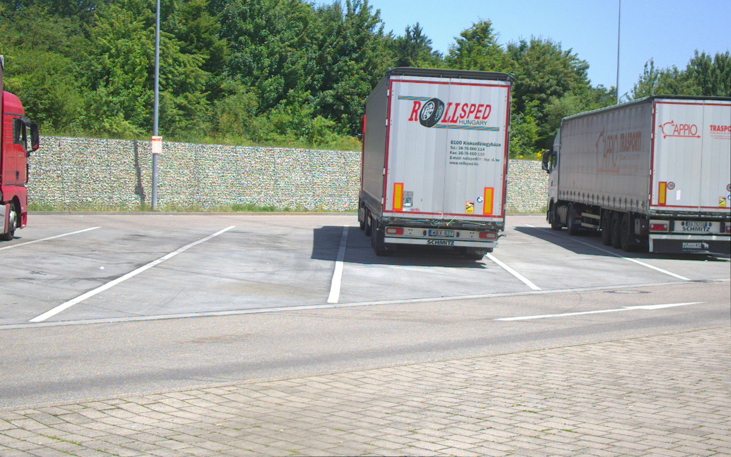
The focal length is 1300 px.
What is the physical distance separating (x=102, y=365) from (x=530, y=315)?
24.2ft

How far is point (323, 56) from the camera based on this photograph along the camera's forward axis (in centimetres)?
5870

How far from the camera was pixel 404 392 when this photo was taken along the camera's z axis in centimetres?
934

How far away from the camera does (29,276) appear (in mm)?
20996

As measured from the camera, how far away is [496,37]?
7012cm

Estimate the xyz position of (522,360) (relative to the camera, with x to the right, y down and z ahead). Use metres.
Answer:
(1.36, 1.16, 11.11)

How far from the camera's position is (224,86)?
55768mm

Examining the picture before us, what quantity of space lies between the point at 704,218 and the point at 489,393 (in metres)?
25.3

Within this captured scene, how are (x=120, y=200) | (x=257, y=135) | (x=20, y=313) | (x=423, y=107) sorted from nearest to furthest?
(x=20, y=313) < (x=423, y=107) < (x=120, y=200) < (x=257, y=135)

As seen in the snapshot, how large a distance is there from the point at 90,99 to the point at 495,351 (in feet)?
125

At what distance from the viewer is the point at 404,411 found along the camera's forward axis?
336 inches

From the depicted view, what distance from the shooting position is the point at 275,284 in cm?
2162

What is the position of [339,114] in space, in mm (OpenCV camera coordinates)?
(-1096, -4942, 59610)

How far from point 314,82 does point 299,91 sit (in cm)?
80

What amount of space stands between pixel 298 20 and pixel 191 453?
52.9 m

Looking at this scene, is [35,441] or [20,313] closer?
[35,441]

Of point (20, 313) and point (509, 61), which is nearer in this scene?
point (20, 313)

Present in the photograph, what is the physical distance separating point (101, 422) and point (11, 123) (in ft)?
70.0

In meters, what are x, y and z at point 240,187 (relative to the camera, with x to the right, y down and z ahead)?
(-4.81, -1.40, 51.40)

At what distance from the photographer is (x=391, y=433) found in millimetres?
7777

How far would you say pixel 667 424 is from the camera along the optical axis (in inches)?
329

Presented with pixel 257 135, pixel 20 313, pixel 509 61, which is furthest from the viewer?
pixel 509 61
